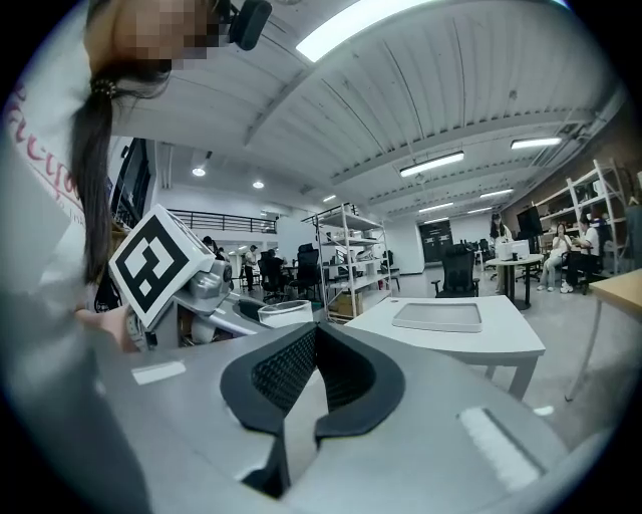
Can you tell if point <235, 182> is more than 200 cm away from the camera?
Yes.
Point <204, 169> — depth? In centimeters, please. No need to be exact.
366 cm.
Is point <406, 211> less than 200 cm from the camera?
No.
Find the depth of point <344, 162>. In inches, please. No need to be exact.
78 in.
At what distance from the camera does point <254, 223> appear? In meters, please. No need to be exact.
6.01 m.
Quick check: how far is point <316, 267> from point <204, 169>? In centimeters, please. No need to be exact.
484 cm.
